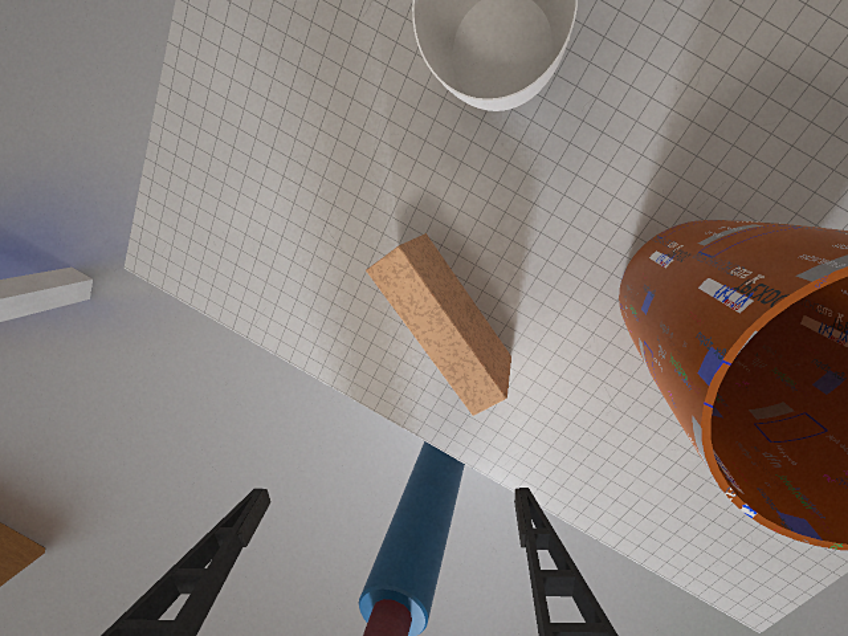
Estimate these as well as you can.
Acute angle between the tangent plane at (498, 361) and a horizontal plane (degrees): 90°
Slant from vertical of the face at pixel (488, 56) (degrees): 90°
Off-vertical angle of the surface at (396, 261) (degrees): 90°
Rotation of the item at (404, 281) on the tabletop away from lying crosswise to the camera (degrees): 53°
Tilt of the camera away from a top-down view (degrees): 24°
